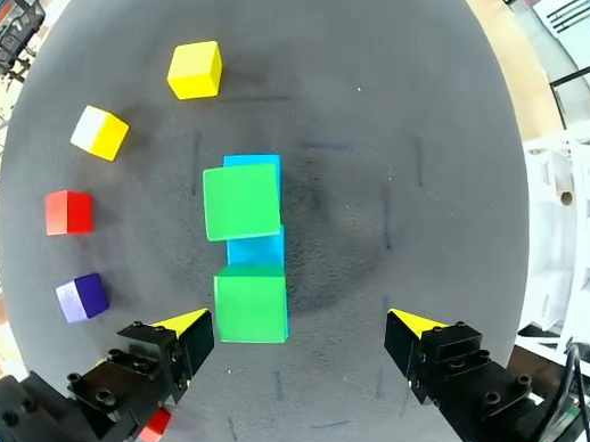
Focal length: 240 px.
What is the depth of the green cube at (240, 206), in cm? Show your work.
True size ≈ 2.8 cm
Edge pixels: (237, 167), (244, 237)
Size in pixels = √((244 - 237)² + (237 - 167)²) = 70 px
Distance from the camera = focal length · true size / size in pixels = 240 · 2.8 / 70 = 9.6 cm
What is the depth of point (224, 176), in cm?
9.1
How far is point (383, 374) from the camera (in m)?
0.169
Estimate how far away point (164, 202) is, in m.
0.141
